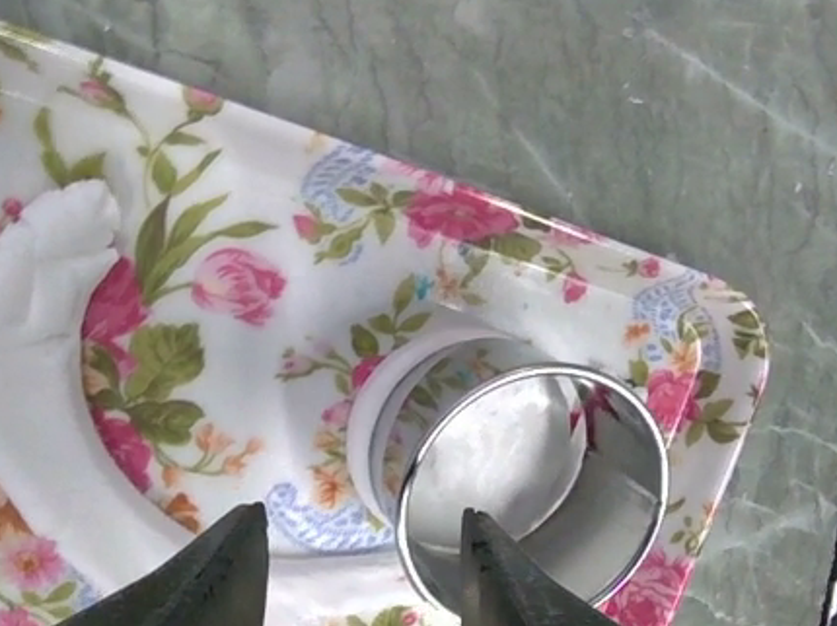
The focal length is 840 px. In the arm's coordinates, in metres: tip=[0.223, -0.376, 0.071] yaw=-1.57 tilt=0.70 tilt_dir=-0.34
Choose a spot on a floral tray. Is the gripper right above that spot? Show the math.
Floral tray: at (304, 243)
Going straight down, the gripper lands at: (310, 449)
Error right in the picture ≈ -0.001 m
Error up in the picture ≈ 0.048 m
Picture right, in the arm's axes = (cos(yaw), sin(yaw)) = (cos(-1.57), sin(-1.57)) = (0.001, -1.000)
Picture up, in the arm's axes = (-sin(yaw), cos(yaw)) = (1.000, 0.001)
Move = error right × picture right + error up × picture up = -0.001 × (0.001, -1.000) + 0.048 × (1.000, 0.001) = (0.048, 0.001) m
New position = tip + move = (0.223, -0.376) + (0.048, 0.001) = (0.271, -0.375) m
Length of the move = √(0.048² + 0.001²) = 0.048 m
Lined up (within 0.02 m)? 0.048 ≥ 0.02, so no
